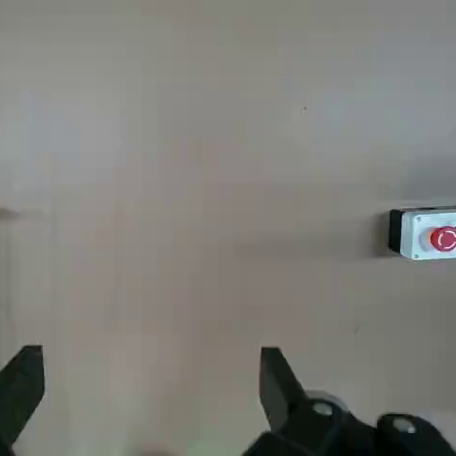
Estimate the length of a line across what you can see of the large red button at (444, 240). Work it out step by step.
Actual size ≈ 3.7 cm
Opposite edges: (444, 226), (444, 251)
Size in the image = 251 − 226 = 25 px
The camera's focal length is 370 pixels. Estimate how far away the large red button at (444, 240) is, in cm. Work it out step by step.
Distance = focal length × actual size ÷ size in the image = 370 × 3.7 ÷ 25 = 54.8 cm
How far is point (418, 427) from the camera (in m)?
0.087
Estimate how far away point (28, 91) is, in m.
0.584
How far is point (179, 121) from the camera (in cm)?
59.1
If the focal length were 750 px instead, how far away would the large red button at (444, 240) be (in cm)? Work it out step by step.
Distance = focal length × actual size ÷ size in the image = 750 × 3.7 ÷ 25 = 111.0 cm
